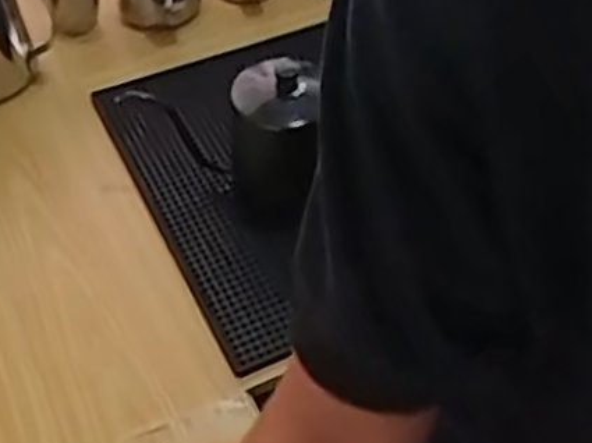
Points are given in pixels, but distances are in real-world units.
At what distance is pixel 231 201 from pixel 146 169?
0.079m

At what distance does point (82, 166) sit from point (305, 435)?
388 mm

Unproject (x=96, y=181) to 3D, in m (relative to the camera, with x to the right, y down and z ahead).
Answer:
(-0.157, -0.031, 0.692)

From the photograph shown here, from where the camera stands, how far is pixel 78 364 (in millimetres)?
614

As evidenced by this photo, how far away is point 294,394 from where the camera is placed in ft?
1.289

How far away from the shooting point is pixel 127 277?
0.660 m

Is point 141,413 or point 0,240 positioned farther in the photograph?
point 0,240

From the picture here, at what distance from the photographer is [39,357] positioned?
61.9cm

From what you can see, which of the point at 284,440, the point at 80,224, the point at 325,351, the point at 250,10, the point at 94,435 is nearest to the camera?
the point at 325,351

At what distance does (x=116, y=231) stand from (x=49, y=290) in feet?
0.219

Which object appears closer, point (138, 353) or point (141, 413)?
point (141, 413)

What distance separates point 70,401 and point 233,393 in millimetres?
111

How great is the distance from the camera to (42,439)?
551 millimetres

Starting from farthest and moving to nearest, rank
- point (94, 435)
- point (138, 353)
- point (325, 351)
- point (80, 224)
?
point (80, 224), point (138, 353), point (94, 435), point (325, 351)

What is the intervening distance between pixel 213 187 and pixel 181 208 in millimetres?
30

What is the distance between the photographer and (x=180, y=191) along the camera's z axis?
68.3 cm

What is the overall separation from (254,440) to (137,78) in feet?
1.436

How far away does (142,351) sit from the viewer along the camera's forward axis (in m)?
0.613

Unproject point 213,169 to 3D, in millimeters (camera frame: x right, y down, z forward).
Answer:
(-62, -40, 665)

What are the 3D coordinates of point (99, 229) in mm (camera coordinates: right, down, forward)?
(-152, 6, 677)

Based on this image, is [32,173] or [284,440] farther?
[32,173]

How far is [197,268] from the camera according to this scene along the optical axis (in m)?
0.655

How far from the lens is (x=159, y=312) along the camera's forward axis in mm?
636
